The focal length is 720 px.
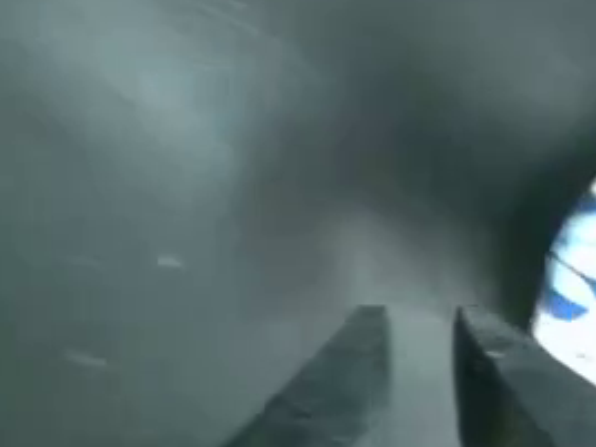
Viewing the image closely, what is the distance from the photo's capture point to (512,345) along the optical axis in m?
0.087

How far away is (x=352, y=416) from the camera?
7.0 centimetres

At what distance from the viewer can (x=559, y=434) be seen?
0.212 feet

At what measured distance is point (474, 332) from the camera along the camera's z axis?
0.092 meters

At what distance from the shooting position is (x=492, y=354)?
8.4 cm
